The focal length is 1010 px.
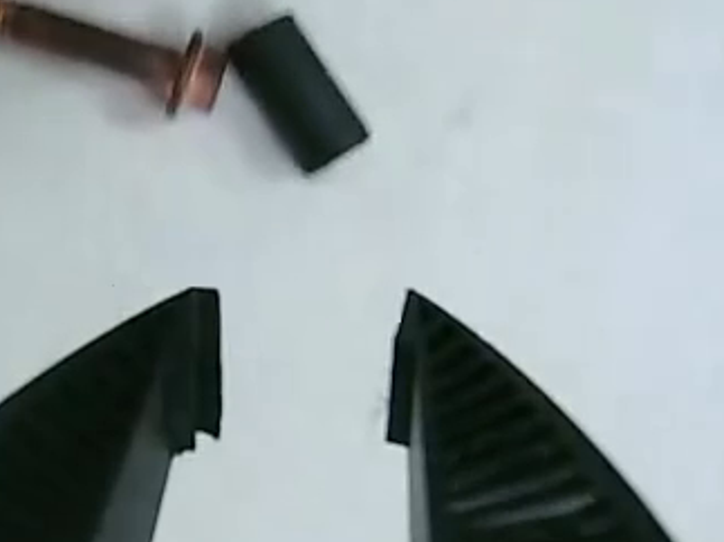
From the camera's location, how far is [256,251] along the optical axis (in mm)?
220

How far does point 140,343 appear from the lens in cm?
12.0

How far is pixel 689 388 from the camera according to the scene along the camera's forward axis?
249 mm

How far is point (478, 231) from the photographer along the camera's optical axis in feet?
0.768

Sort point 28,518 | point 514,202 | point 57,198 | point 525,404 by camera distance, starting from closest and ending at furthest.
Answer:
point 28,518 < point 525,404 < point 57,198 < point 514,202

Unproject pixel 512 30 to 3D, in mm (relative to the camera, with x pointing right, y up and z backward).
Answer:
(35, 57, -237)

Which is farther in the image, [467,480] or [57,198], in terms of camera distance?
[57,198]

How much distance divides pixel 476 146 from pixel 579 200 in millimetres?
28

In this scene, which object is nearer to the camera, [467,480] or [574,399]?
[467,480]

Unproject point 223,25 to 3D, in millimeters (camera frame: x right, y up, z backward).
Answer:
(-30, 54, -218)

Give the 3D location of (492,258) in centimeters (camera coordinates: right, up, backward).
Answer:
(3.0, 0.3, -23.5)

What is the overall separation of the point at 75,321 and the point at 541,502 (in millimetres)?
136

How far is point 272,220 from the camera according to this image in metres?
0.221

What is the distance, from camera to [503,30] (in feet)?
0.776

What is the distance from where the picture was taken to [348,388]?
0.741 feet

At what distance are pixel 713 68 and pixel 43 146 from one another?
0.528 ft

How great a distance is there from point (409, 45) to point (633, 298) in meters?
0.079

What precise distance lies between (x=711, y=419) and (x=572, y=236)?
0.055 m

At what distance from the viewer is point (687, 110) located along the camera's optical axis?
0.250 meters

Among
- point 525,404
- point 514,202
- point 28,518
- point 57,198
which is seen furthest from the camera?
point 514,202

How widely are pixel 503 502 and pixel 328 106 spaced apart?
130 millimetres

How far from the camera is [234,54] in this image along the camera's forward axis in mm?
211

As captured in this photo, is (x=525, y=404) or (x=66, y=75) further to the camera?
(x=66, y=75)
